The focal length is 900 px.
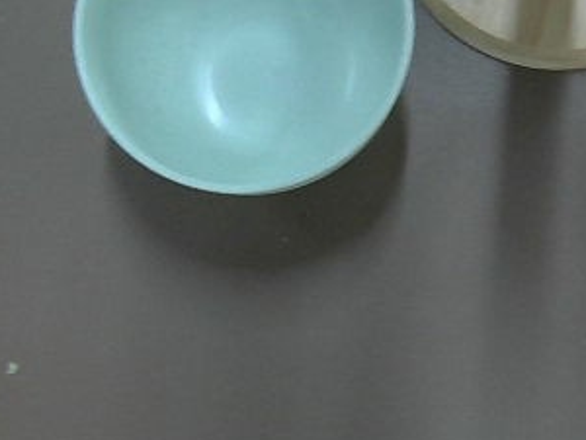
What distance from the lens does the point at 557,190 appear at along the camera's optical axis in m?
0.39

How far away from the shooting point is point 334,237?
405mm

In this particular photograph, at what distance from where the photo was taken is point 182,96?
41.5 centimetres

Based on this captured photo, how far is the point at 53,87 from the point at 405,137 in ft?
0.54

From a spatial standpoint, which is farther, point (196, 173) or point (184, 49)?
point (184, 49)

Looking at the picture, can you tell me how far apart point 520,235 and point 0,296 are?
235 mm

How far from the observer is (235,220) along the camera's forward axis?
415mm

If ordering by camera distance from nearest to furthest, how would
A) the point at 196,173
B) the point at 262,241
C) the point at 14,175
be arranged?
the point at 196,173 → the point at 262,241 → the point at 14,175

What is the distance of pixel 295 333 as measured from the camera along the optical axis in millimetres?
400

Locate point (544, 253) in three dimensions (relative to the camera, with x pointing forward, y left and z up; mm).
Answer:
(387, -110, -14)

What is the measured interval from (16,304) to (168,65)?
5.00 inches

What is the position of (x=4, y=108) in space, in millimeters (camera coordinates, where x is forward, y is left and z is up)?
(444, 131, 50)

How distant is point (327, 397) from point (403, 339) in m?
0.04

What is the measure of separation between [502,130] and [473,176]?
0.98 inches

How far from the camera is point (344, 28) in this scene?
0.41m

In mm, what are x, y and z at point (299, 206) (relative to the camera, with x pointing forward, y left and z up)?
(411, -3, 6)

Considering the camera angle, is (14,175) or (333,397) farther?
(14,175)

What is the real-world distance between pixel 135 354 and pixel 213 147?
9.8 cm

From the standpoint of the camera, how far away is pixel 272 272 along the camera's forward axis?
407mm

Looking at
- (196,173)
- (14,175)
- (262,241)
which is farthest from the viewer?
(14,175)

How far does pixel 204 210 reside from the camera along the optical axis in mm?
418

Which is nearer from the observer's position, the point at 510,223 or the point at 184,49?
the point at 510,223

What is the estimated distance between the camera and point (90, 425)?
0.41 m
